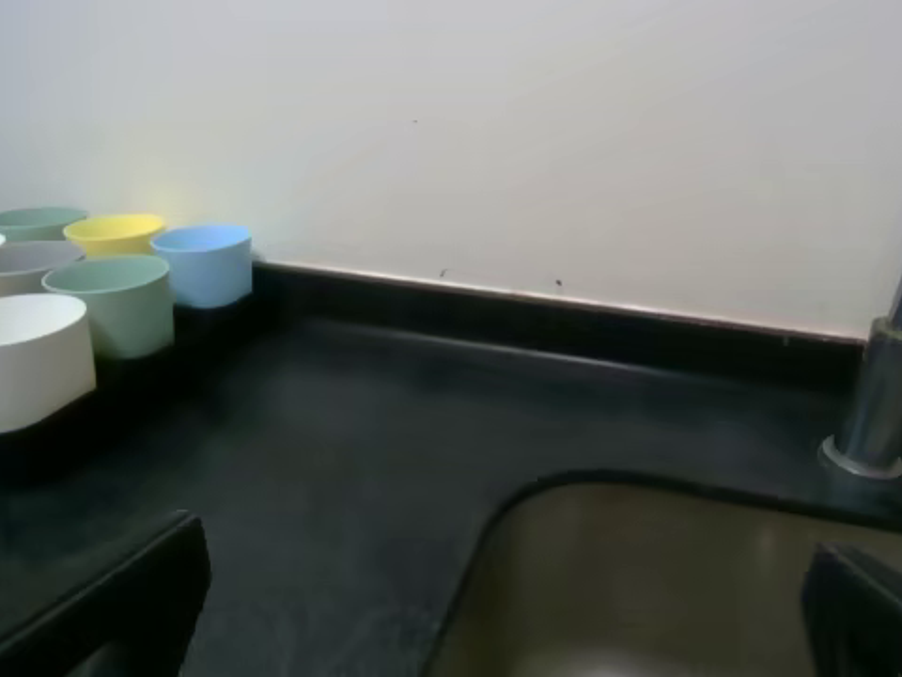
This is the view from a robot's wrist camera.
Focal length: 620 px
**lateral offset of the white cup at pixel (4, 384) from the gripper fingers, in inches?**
left by 11.7 in

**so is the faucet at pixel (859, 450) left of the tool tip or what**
nope

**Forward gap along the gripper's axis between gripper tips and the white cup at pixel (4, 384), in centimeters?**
18.8 cm

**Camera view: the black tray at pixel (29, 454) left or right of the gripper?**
left

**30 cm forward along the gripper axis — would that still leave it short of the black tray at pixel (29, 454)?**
nope

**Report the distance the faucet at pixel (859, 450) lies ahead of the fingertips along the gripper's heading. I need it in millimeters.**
245 mm

